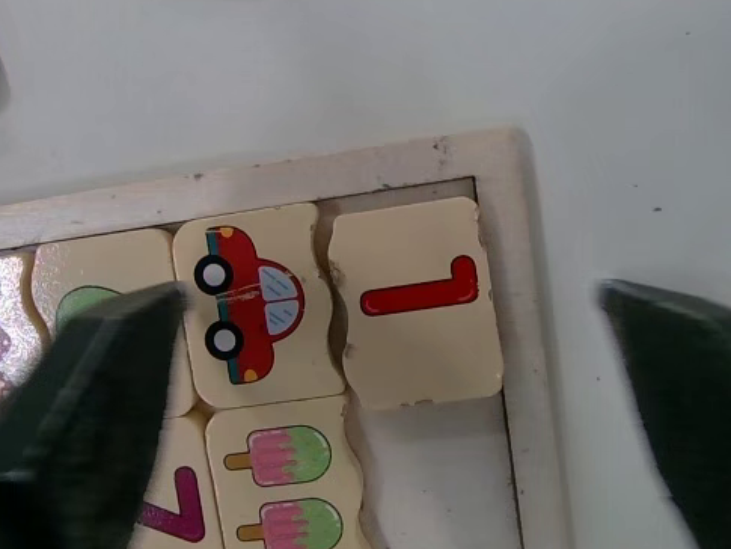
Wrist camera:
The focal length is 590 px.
the point at (403, 159) camera depth ... 10.4 centimetres
the point at (609, 198) camera depth ... 10.5 centimetres
the point at (112, 373) camera depth ... 7.0 centimetres
the point at (79, 356) camera depth ... 6.7 centimetres
the point at (359, 356) camera depth ... 10.5 centimetres
the point at (666, 305) camera depth ... 8.5 centimetres
